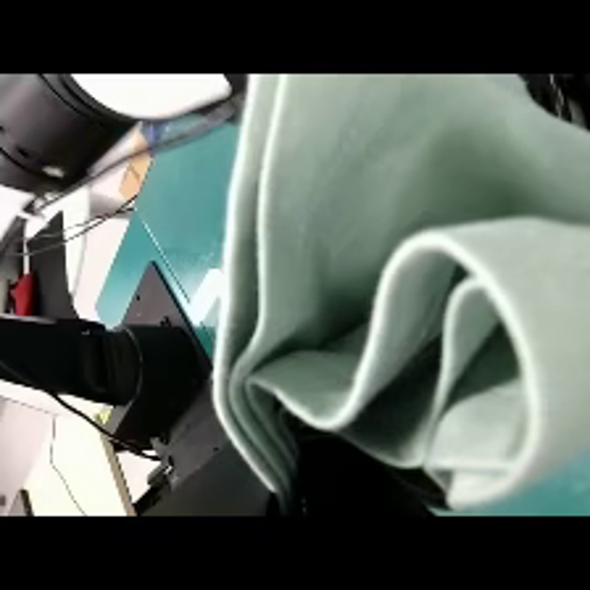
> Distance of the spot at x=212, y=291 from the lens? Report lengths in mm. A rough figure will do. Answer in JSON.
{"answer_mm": 636}
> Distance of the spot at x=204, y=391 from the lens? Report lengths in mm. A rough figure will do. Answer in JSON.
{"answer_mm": 656}
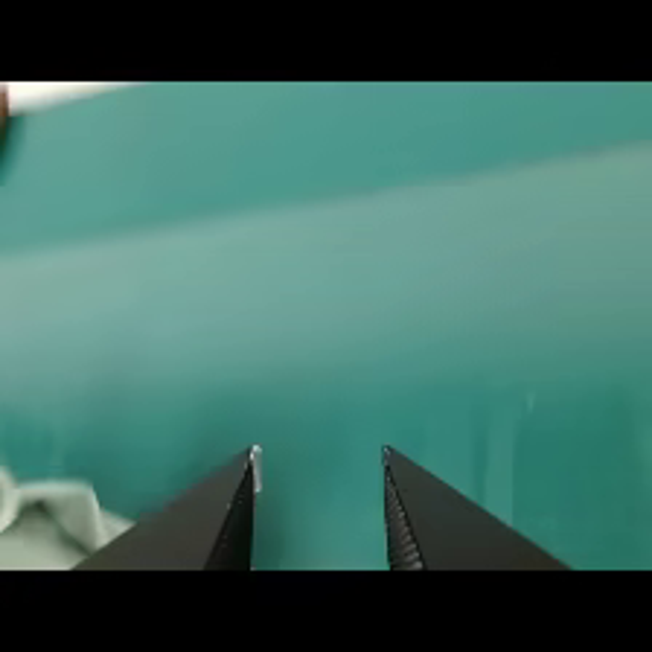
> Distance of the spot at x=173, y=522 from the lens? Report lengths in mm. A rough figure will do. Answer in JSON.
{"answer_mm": 124}
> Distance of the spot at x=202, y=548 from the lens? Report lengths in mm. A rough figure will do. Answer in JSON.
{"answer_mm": 120}
